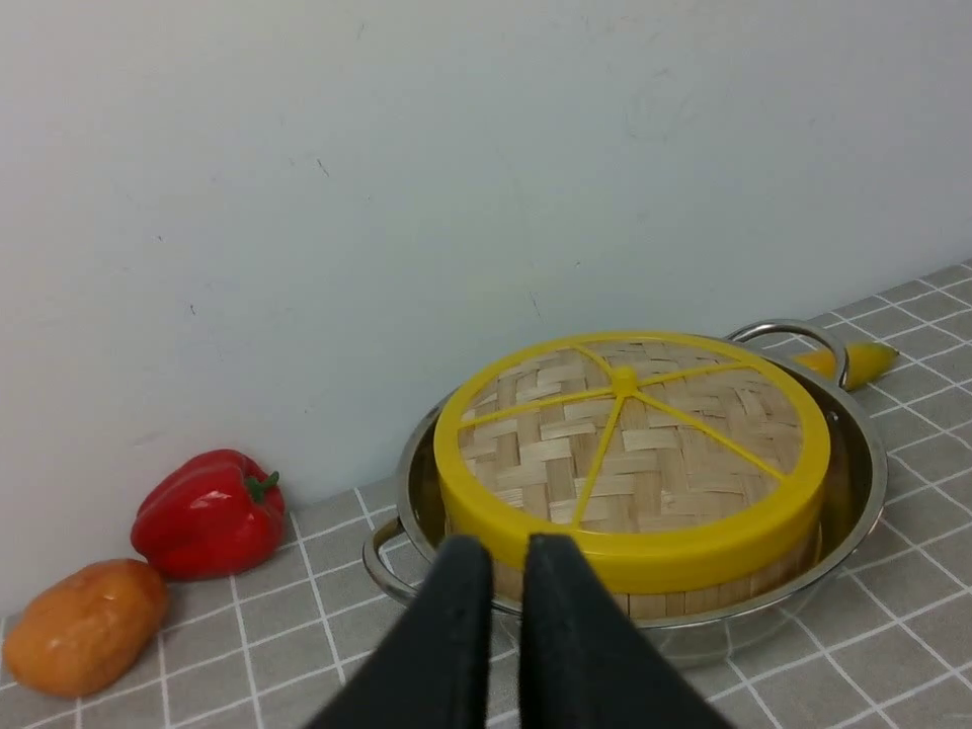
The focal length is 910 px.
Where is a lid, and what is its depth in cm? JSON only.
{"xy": [633, 441], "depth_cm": 48.2}
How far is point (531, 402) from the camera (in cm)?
52.6
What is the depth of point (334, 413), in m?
0.640
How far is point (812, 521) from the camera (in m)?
0.468
